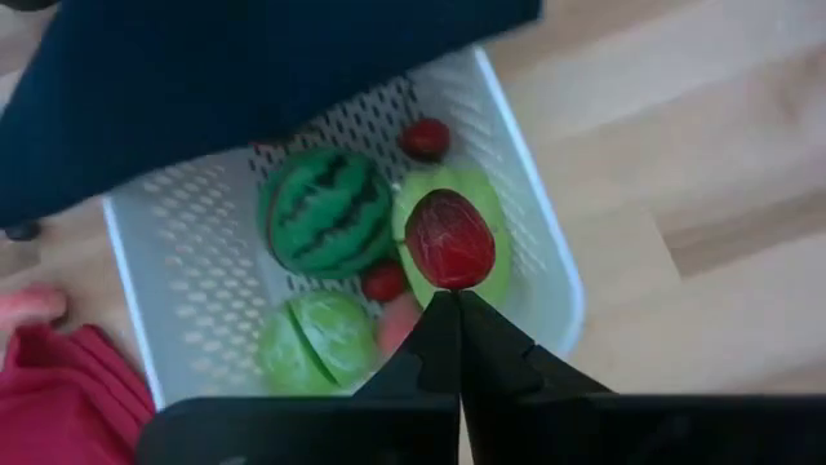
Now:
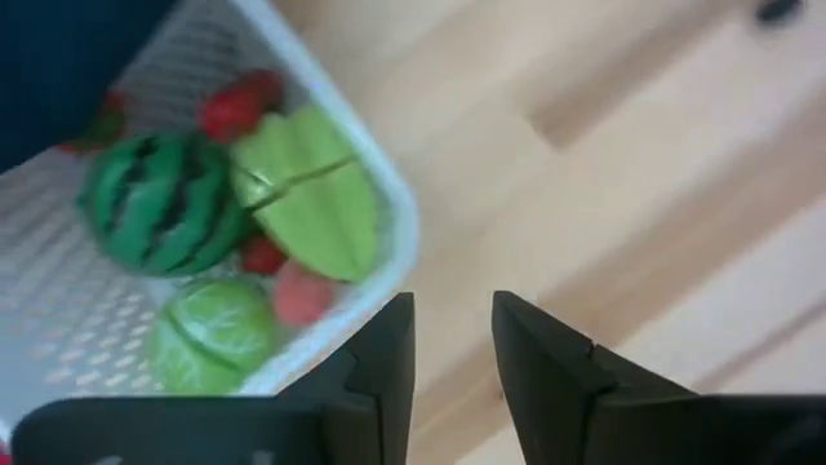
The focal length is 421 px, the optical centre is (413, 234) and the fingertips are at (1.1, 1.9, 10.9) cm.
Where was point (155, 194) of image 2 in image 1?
[334, 203]
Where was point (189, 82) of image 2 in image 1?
[374, 115]
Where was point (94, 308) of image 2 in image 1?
[224, 281]
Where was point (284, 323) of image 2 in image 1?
[384, 355]
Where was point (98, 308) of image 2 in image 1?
[227, 282]
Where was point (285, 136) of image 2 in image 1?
[450, 187]
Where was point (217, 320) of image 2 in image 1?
[334, 334]
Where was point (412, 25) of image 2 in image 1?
[571, 124]
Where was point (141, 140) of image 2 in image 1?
[335, 153]
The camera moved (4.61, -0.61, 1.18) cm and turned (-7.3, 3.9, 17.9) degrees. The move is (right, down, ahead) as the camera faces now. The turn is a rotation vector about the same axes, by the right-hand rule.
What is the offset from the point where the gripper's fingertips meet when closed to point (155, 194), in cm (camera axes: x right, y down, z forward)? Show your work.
In image 1: (334, 203)
Lens distortion: small
Corrected for the turn = (334, 203) rotated by (7.3, -3.9, -17.9) degrees = (289, 180)
Disparity in x = 289 − 155 = 134 px
Pixels from centre = 289 − 413 = -124 px
Depth = (focal length × move right − pixels from centre × move ahead) ÷ disparity = (421 × 4.61 − (-124) × 1.18) ÷ 134 = (1940.81 − (-146.32)) ÷ 134 = 2087.13 ÷ 134 = 15.6 cm
Right of the camera = (x − centre x) × depth ÷ focal length = (155 − 413) × 15.6 ÷ 421 = -9.6 cm
Down from the camera = (y − centre y) × depth ÷ focal length = (194 − 234) × 15.6 ÷ 421 = -1.5 cm
Offset = (right, down, depth) − fingertips = (-9.6, -1.5, 15.6) − (1.1, 1.9, 10.9) = (-10.7, -3.4, 4.7) cm
Between the fingers? no
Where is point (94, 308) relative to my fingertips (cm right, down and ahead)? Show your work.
In image 1: (224, 281)
Lens distortion: small
Corrected for the turn = (224, 281) rotated by (7.3, -3.9, -17.9) degrees = (208, 290)
Disparity in x = 208 − 94 = 114 px
Pixels from centre = 208 − 413 = -205 px
Depth = (focal length × move right − pixels from centre × move ahead) ÷ disparity = (421 × 4.61 − (-205) × 1.18) ÷ 114 = (1940.81 − (-241.9)) ÷ 114 = 2182.71 ÷ 114 = 19.1 cm
Right of the camera ≈ -14.7 cm
Down from the camera ≈ 3.4 cm
Offset = (right, down, depth) − fingertips = (-14.7, 3.4, 19.1) − (1.1, 1.9, 10.9) = (-15.8, 1.5, 8.2) cm
Between the fingers? no
